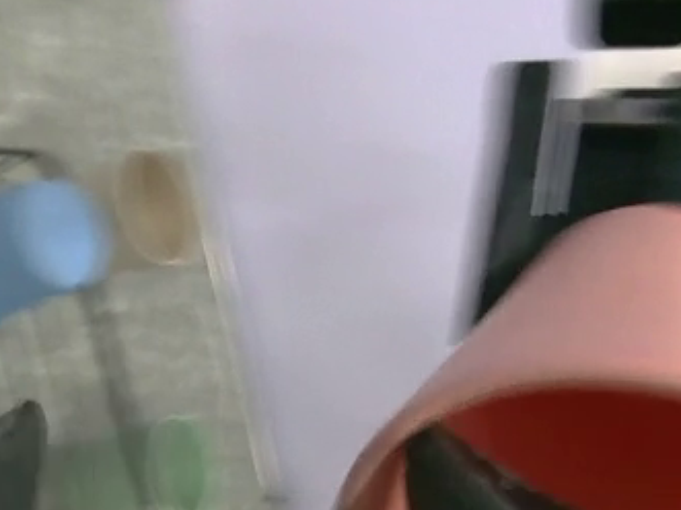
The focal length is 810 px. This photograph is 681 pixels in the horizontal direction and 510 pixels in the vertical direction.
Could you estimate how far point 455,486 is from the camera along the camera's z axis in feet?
0.36

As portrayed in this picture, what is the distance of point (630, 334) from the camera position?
0.384 feet

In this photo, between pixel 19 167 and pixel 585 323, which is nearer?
pixel 585 323

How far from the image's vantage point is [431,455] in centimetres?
12.8

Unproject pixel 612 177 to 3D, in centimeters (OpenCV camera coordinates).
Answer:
(8.9, -2.5, 28.0)

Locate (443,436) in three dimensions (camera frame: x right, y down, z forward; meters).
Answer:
(0.016, 0.029, 0.129)

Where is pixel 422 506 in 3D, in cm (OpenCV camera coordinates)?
(1.4, 4.2, 13.2)

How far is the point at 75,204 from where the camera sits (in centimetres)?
43.8

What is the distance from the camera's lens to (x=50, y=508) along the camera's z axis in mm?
569

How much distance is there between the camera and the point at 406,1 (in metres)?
0.88

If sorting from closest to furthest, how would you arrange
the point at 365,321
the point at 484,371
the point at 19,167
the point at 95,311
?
the point at 484,371 → the point at 19,167 → the point at 95,311 → the point at 365,321

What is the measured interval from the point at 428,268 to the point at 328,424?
216mm

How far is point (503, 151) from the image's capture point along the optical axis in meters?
0.26

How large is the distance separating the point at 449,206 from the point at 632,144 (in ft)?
1.94

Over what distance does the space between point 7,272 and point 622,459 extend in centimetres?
32.8

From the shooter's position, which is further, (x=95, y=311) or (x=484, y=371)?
(x=95, y=311)

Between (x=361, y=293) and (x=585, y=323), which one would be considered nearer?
(x=585, y=323)

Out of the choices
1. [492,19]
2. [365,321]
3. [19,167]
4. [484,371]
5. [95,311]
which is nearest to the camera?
[484,371]

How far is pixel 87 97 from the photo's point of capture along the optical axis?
735 millimetres

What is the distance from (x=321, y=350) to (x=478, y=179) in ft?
0.83

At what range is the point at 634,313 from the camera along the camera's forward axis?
0.408 ft

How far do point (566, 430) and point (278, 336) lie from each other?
77.4cm

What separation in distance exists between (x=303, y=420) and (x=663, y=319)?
33.06 inches
